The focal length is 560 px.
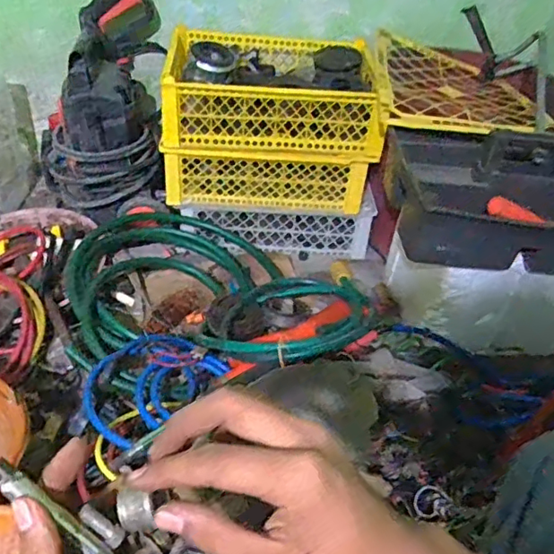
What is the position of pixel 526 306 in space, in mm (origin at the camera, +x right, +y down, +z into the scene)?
(455, 53, 1028)

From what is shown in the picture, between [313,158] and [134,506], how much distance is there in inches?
35.74

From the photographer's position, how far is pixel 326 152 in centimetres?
111.0

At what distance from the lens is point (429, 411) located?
0.917m

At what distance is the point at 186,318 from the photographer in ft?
3.626

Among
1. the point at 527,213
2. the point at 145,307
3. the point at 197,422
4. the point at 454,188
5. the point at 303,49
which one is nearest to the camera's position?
the point at 197,422

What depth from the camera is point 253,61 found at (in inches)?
48.05

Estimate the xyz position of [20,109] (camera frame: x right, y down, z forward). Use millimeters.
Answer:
(-602, -392, 1324)

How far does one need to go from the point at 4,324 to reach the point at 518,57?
1.085 m

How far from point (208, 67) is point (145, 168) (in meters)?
0.254

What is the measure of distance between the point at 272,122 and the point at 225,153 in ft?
0.385

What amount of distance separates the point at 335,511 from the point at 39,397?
0.813 metres

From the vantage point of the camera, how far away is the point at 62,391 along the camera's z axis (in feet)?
3.072

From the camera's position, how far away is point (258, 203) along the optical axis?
1.200 meters

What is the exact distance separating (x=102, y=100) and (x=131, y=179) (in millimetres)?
168

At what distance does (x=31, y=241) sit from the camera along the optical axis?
3.734 feet

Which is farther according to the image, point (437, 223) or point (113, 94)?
point (113, 94)

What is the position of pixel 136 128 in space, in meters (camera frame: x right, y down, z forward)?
(-0.294, -0.311, 1.183)

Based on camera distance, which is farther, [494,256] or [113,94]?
[113,94]

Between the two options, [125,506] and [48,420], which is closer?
[125,506]

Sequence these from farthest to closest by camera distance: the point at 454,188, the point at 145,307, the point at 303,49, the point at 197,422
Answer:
1. the point at 303,49
2. the point at 145,307
3. the point at 454,188
4. the point at 197,422

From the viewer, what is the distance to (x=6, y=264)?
3.771ft

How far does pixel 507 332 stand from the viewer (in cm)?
108.9
